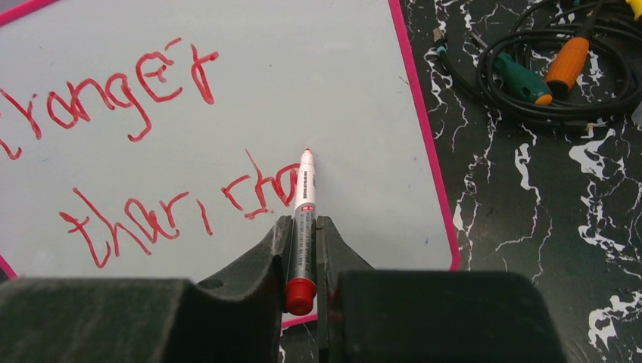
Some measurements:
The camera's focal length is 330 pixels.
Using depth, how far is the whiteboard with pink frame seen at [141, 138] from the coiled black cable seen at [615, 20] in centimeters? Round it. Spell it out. Forty-nine centimetres.
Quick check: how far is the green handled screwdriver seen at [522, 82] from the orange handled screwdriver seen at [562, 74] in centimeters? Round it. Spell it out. Four centimetres.
